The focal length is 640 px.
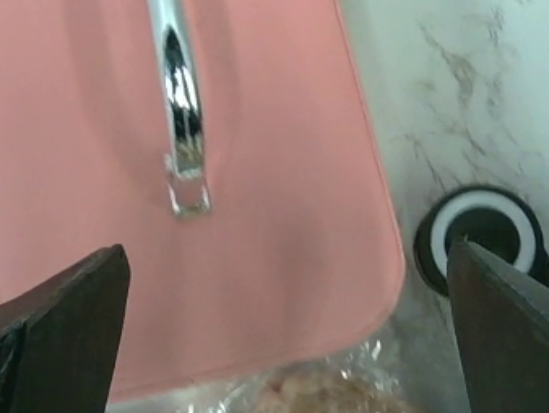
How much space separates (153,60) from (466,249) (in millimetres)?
118

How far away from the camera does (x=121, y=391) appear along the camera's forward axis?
188 millimetres

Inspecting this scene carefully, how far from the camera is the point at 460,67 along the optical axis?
1.152 ft

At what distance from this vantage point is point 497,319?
11.3 centimetres

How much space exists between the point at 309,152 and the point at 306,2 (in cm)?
5.1

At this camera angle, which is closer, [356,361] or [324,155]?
[324,155]

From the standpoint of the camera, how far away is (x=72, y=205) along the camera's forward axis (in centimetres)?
19.6

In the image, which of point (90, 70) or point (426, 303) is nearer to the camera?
point (90, 70)

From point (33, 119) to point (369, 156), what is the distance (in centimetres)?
10.6

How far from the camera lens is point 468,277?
13.2cm

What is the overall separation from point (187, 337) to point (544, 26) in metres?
0.284

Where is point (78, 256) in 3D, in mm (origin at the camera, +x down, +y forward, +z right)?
(15, 194, -59)

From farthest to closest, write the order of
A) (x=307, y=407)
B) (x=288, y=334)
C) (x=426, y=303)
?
(x=426, y=303), (x=307, y=407), (x=288, y=334)

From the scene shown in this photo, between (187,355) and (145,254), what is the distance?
0.106 ft

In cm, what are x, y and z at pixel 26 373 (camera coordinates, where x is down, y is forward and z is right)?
(2.5, 9.6, -3.7)

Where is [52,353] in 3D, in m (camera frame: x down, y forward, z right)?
(0.024, 0.106, -0.036)

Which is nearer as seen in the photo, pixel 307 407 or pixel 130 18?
pixel 130 18

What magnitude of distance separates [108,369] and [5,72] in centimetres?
11.5

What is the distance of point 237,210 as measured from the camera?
19.5 cm

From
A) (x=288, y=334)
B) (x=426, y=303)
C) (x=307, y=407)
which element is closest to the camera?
(x=288, y=334)

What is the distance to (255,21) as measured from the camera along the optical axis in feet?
0.675

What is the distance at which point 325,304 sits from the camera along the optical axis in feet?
0.624

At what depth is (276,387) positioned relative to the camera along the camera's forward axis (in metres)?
0.284
